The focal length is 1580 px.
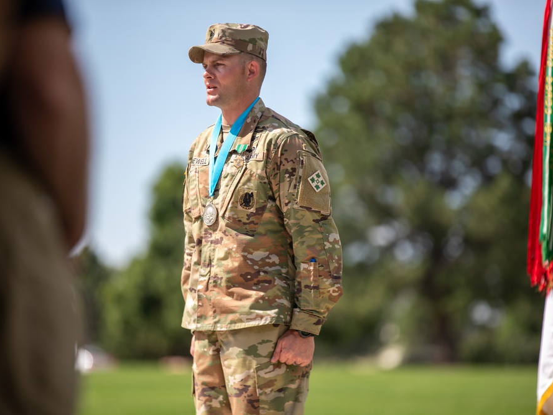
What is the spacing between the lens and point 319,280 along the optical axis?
7.59 m

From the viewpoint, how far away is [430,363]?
250 feet

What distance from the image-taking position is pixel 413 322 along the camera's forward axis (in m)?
76.8

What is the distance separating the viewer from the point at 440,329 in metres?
74.6

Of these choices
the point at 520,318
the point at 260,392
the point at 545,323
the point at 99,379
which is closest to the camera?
the point at 260,392

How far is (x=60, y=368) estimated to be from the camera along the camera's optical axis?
3.49 meters

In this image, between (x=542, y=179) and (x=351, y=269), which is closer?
(x=542, y=179)

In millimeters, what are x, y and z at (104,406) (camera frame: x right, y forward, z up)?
(-2607, 24020, -3022)

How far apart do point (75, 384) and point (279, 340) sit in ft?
13.1

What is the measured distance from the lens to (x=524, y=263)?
70921mm

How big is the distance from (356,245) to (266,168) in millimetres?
68340

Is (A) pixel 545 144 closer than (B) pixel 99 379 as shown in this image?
Yes

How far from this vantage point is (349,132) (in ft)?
255

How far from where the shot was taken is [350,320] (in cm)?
7829

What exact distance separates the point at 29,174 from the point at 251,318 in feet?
12.9

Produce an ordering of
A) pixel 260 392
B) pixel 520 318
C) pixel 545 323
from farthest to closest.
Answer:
1. pixel 520 318
2. pixel 545 323
3. pixel 260 392

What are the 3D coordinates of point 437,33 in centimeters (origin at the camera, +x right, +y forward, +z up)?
(775, 7601, 835)

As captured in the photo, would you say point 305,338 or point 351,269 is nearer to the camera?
point 305,338

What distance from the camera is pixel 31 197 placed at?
11.5 feet

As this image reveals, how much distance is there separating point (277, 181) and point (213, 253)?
19.0 inches

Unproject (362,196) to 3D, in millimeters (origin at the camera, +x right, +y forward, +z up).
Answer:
(4155, 76472, 512)

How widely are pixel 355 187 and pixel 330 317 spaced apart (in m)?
6.60

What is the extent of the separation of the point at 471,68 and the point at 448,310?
12.1 m
